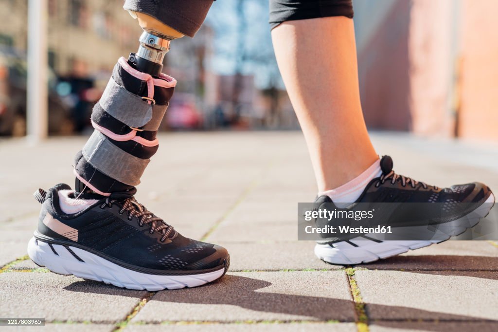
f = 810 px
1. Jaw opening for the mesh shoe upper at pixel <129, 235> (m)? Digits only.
0.084
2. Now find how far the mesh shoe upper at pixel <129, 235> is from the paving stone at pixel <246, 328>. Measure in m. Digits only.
0.264
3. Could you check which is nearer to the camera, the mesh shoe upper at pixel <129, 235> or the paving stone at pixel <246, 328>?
paving stone
